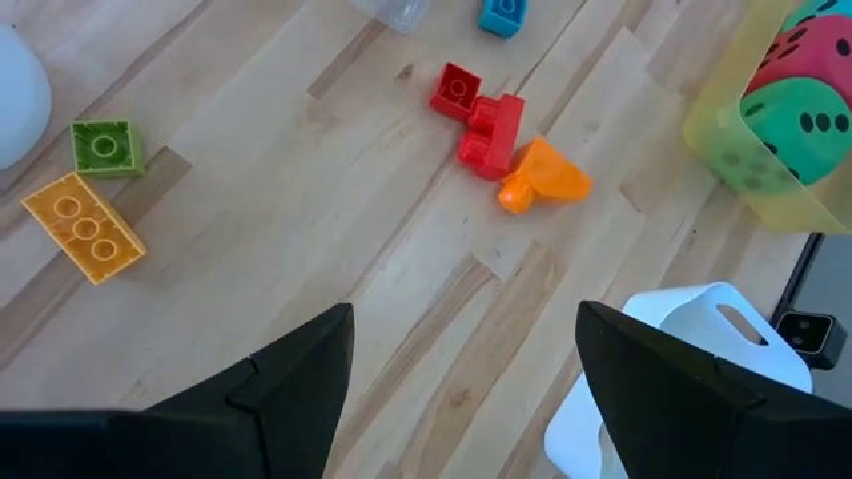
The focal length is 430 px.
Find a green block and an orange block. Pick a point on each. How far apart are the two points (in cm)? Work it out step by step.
Green block: pixel (104, 140), depth ≈ 26.8 cm
Orange block: pixel (87, 228), depth ≈ 26.1 cm
Difference across the image ≈ 5.6 cm
Depth difference = 26.8 - 26.1 = 0.7 cm
Total distance = √(difference across the image² + depth difference²) = √(5.6² + 0.7²) = 5.6 cm
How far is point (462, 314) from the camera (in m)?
0.350
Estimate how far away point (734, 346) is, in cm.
37.4
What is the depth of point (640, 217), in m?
0.412
